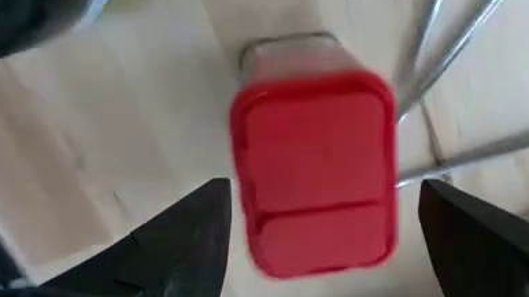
Relative to my fingertips, how far to the side is the upright red-capped jar seen at (313,174)? Tell me briefly. Answer: Best guess: 0.1 in left.
From the fingertips, how far forward (along the gripper axis) is the upright red-capped jar seen at (313,174)? Tell me briefly. Answer: About 0.7 in, forward only.
